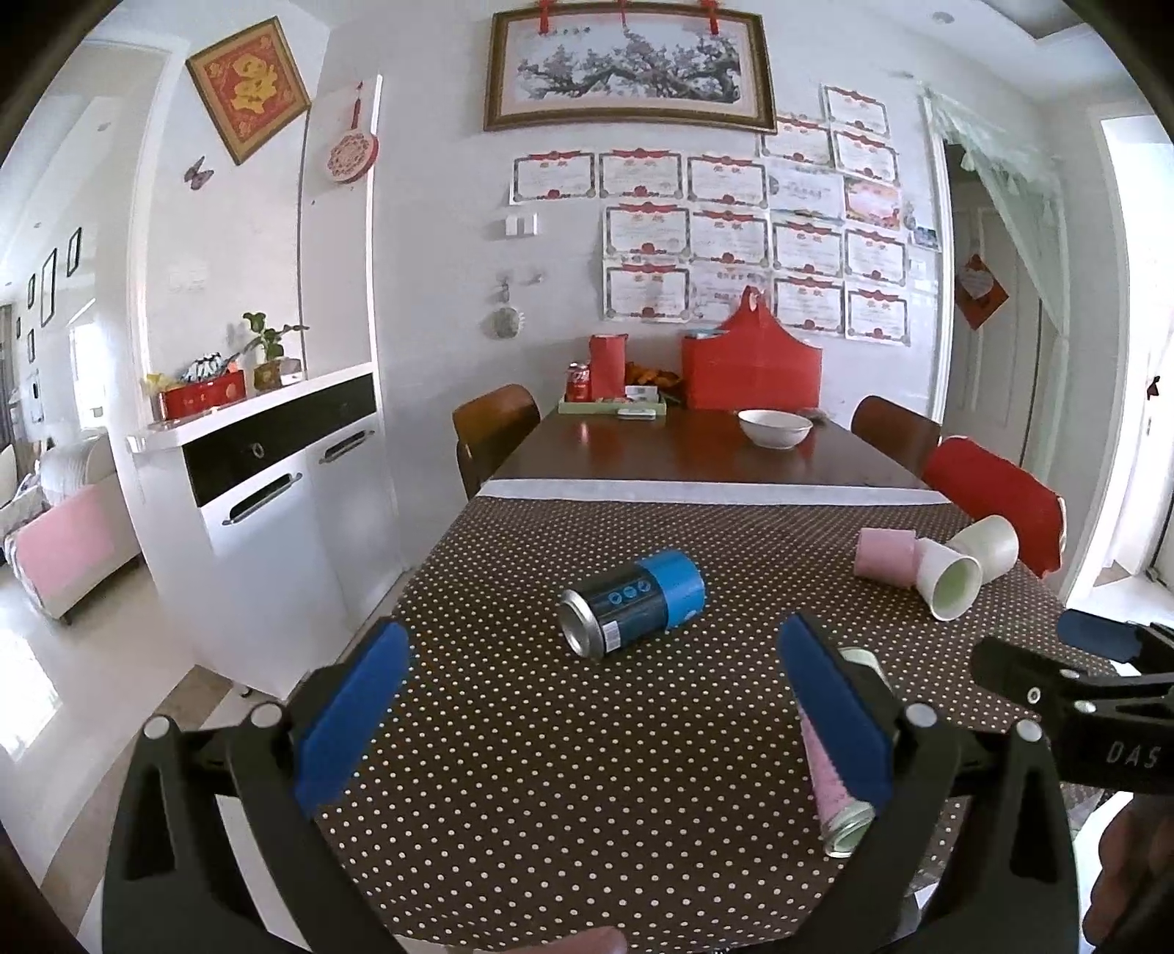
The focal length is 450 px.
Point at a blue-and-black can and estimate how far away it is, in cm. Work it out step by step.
Position in the image: (654, 594)
Endpoints: (563, 632), (700, 574)
Size in pixels = √((700 - 563)² + (632 - 574)²) = 149 px
Real size ≈ 12.7 cm
Distance = focal length × real size / size in pixels = 450 × 12.7 / 149 = 38.4 cm
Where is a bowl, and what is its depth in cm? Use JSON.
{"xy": [772, 428], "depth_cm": 89.6}
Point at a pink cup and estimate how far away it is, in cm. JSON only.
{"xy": [886, 555], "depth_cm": 41.7}
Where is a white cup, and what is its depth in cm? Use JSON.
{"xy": [947, 574], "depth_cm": 37.5}
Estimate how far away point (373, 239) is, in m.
1.339
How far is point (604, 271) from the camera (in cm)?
134.5
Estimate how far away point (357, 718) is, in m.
0.078
